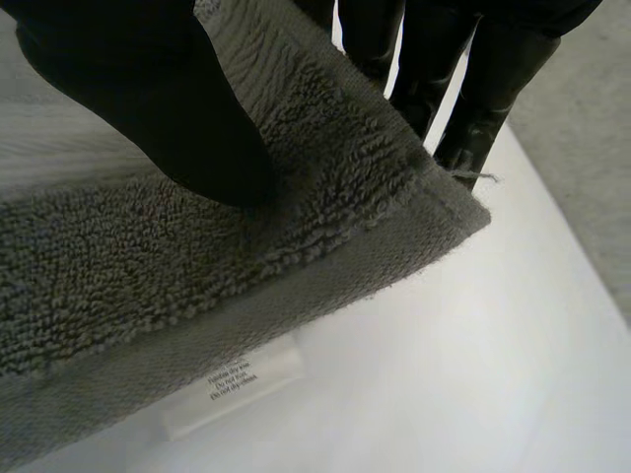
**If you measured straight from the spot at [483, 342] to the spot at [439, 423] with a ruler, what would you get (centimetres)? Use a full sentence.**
The distance separating the spot at [483, 342] and the spot at [439, 423] is roughly 9.4 cm.

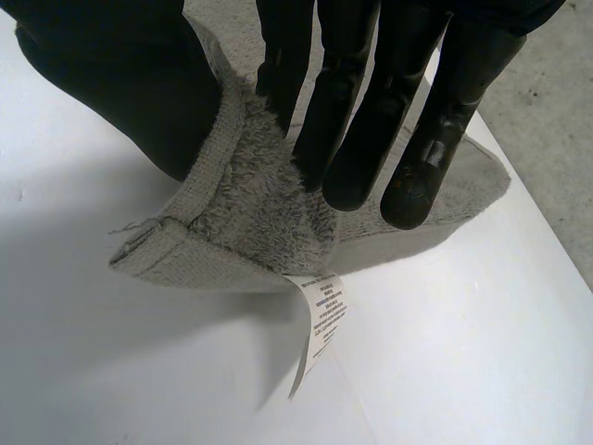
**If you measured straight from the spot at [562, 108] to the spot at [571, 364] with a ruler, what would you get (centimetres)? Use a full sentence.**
The distance separating the spot at [562, 108] and the spot at [571, 364] is roughly 35.8 cm.

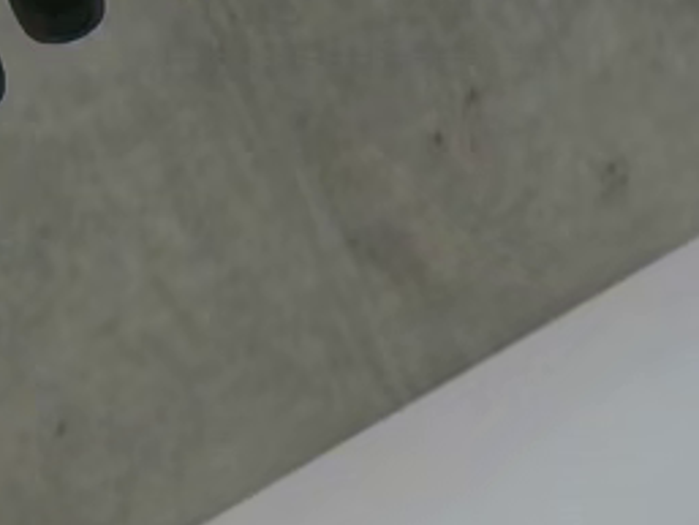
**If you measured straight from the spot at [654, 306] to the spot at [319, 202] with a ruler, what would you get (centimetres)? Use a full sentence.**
The distance separating the spot at [654, 306] and the spot at [319, 202] is roughly 23.0 cm.

